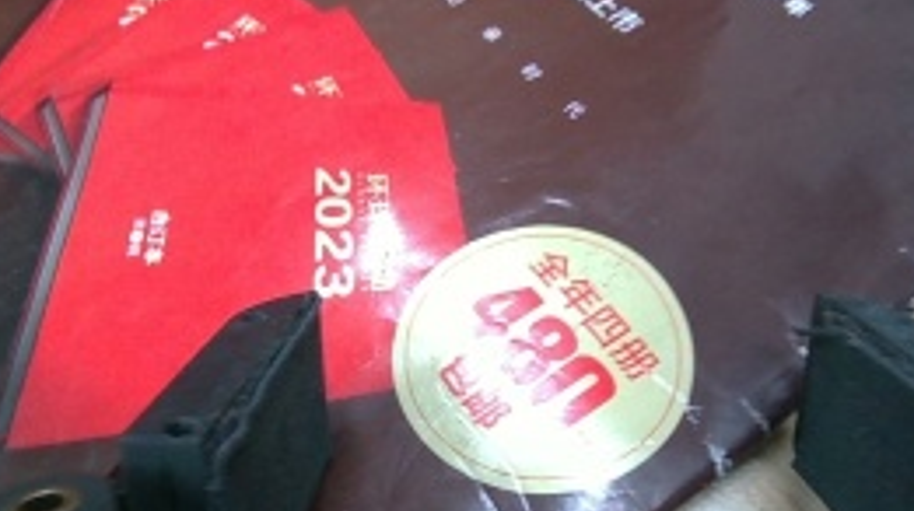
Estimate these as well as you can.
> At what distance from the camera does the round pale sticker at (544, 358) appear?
The estimated depth of the round pale sticker at (544, 358) from the camera is 4in.
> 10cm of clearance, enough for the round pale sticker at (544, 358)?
Yes
